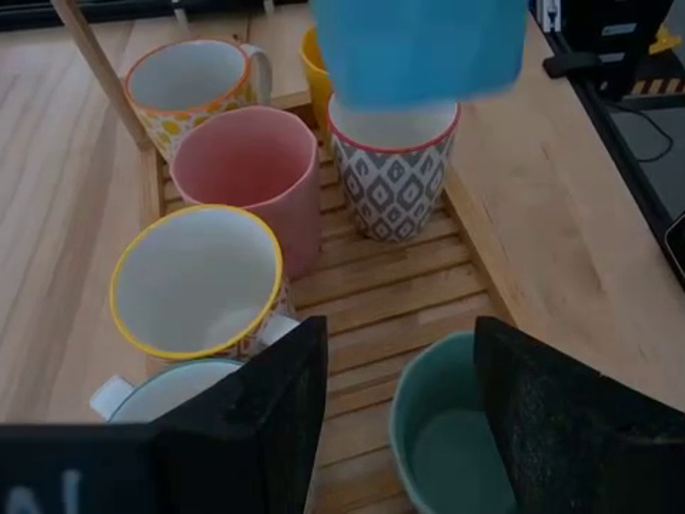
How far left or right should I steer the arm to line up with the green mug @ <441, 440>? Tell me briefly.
Estimate: 1.3 in to the right.

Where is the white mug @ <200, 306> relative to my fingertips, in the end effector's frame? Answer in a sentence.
Using the gripper's own axes, the move from the fingertips to the white mug @ <200, 306> is 4.6 in to the left, 2.8 in down and 6.6 in forward.

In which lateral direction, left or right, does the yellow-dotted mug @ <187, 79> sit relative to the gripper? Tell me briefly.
My answer: left.

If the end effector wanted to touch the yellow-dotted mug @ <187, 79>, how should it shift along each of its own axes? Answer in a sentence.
The TCP reaches the yellow-dotted mug @ <187, 79> after a tool-frame translation of 5.7 in to the left, 2.6 in up and 10.6 in forward.

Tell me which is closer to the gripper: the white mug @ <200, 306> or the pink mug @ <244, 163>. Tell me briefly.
The white mug.

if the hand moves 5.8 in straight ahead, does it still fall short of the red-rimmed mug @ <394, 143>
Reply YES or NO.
YES

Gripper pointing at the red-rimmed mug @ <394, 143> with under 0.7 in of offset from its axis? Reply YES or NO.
NO

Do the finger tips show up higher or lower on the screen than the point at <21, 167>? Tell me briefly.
The finger tips are lower in the image.

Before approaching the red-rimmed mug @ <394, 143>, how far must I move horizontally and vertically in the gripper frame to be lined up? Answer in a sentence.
The in-plane displacement from the gripper axis to the red-rimmed mug @ <394, 143> amounts to 0.2 in to the right and 1.1 in up.

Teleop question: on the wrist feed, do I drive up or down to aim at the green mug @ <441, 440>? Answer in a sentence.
It has to go down to point at the green mug @ <441, 440>.

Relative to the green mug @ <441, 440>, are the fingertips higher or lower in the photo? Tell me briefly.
The fingertips are higher in the photo.

